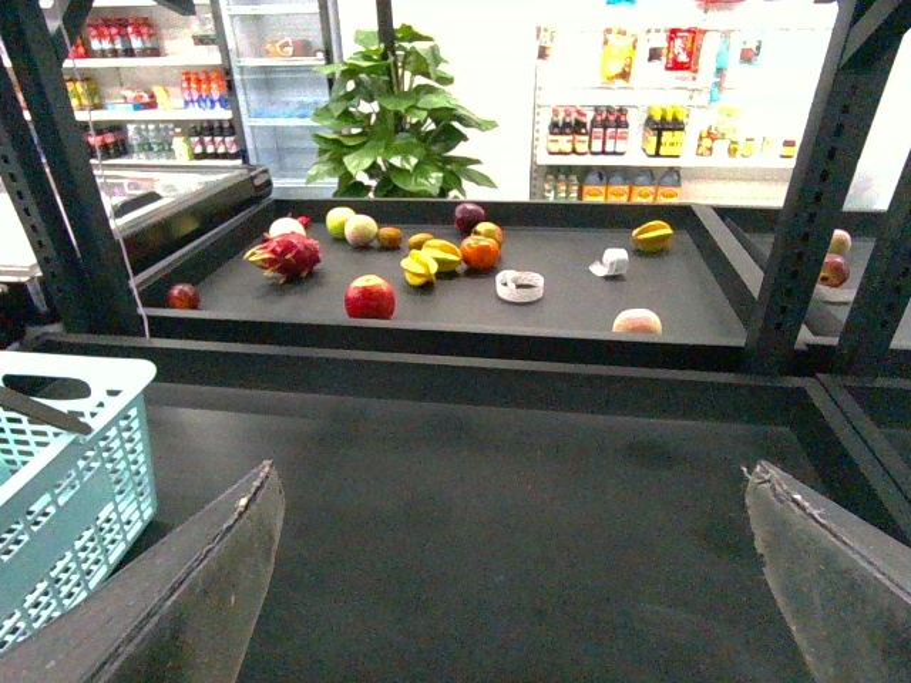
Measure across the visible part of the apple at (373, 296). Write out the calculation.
True span ~ 9.2 cm
Opposite edges: (345, 296), (395, 296)
Apparent span = 395 - 345 = 50 px
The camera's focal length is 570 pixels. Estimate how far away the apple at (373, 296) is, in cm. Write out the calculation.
Distance = focal length * true span / apparent span = 570 * 9.2 / 50 = 104.9 cm
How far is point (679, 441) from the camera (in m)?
0.753
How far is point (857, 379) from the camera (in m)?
0.763
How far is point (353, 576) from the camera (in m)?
0.588
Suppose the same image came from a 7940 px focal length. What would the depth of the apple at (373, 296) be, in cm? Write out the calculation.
Distance = focal length * true span / apparent span = 7940 * 9.2 / 50 = 1461.0 cm
